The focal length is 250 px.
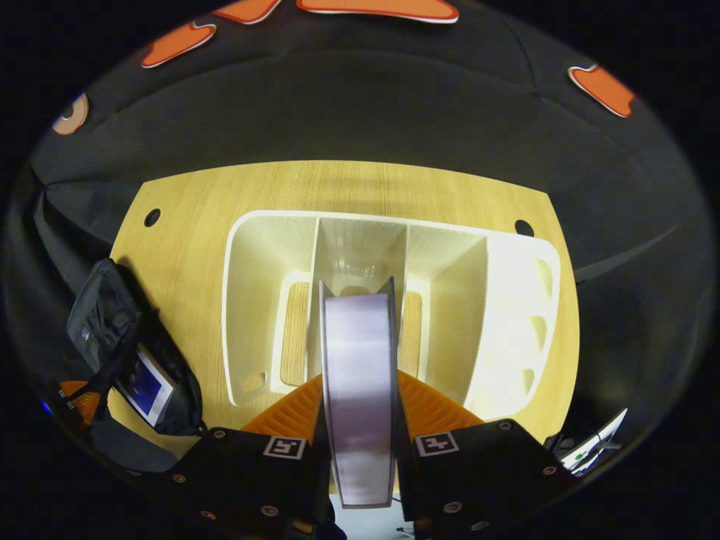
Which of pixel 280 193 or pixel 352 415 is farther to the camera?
pixel 280 193

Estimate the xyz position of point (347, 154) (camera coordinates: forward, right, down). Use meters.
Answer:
(0.395, -0.021, -0.239)

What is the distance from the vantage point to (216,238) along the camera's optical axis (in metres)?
0.374

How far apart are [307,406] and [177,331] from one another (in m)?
0.371

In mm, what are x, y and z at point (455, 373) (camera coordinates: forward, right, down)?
(241, 113, 136)

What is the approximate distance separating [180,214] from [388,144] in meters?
0.441

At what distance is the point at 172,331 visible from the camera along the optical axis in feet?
1.058

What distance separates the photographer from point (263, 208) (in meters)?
0.393

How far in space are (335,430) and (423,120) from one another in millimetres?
393

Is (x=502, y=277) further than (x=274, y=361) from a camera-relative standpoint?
No

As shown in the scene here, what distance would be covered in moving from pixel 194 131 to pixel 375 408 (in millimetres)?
487

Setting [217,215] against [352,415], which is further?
[217,215]

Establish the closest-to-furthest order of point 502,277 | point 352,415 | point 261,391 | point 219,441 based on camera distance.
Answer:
point 219,441 < point 352,415 < point 502,277 < point 261,391

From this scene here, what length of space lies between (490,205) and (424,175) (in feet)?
0.476

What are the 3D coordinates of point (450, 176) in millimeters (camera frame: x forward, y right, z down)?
(425, 181, -212)

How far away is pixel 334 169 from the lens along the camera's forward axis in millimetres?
421

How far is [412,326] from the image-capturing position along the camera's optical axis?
0.356m

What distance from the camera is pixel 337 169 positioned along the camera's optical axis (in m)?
0.421

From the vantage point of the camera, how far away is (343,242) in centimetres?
25.0

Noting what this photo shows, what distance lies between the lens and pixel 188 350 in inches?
12.33

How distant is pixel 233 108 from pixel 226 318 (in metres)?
0.328

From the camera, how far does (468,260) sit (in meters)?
0.249

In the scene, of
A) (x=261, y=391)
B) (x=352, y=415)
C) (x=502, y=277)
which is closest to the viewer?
(x=352, y=415)
